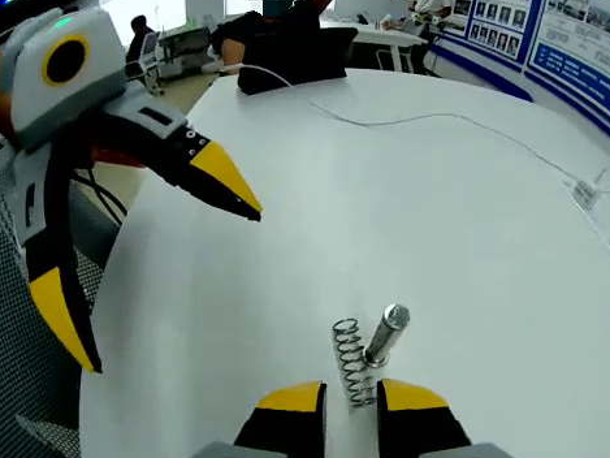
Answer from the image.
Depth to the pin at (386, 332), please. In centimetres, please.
Estimated at 10.8 centimetres.

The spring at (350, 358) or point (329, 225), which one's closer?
Closer: the spring at (350, 358)

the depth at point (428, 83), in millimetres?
That's 545 millimetres.

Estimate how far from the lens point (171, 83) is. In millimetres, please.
Somewhere near 3524 millimetres.

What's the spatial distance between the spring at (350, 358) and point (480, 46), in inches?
Best guess: 142.6 inches.

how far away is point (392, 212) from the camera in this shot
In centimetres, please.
The depth is 23.1 centimetres.

